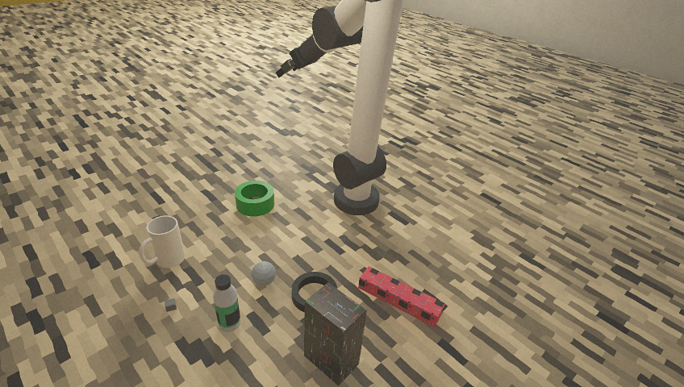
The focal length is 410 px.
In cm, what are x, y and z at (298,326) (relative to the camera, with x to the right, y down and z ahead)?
(-9.5, 28.7, 89.3)

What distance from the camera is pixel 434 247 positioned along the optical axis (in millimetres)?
1116

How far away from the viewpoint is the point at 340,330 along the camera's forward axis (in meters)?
0.693

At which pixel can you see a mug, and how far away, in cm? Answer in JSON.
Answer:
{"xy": [164, 243], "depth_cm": 95.7}

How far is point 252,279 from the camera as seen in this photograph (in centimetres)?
99.1

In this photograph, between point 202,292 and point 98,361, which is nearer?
point 98,361

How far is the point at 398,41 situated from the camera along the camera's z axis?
2.652 metres

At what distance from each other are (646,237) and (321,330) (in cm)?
104.1

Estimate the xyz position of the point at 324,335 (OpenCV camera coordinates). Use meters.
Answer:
(-0.031, 0.255, 0.740)

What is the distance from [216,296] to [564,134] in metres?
1.543

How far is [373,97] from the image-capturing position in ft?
3.308

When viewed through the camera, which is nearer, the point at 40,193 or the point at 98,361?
the point at 98,361

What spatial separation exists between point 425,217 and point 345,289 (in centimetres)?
37.1

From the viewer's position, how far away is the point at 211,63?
2142mm

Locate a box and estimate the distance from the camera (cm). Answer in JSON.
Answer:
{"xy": [402, 296], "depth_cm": 92.7}

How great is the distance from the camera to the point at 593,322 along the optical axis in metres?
0.946

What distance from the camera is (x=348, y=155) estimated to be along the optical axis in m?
1.127

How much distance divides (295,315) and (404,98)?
128.9 centimetres

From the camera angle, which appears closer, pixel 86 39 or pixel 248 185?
pixel 248 185

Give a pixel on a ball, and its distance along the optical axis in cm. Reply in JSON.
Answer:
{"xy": [263, 273], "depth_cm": 94.2}
